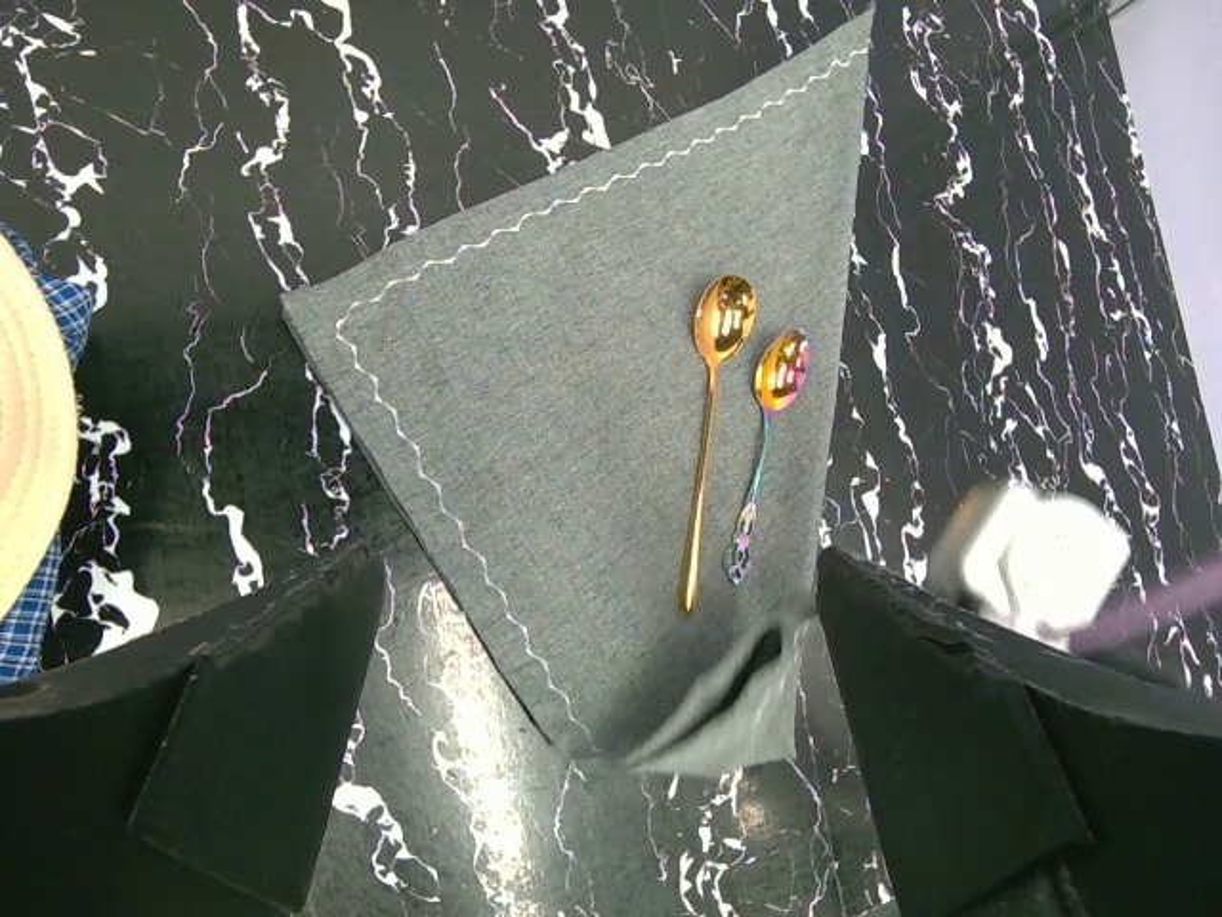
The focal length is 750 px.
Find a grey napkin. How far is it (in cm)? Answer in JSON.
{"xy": [510, 367], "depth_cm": 41.7}
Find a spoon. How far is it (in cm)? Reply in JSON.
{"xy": [722, 323], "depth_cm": 45.8}
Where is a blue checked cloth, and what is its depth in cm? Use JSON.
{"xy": [23, 631], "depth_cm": 23.7}
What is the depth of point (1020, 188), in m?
0.623
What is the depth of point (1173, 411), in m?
0.672
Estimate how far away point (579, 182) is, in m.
0.448
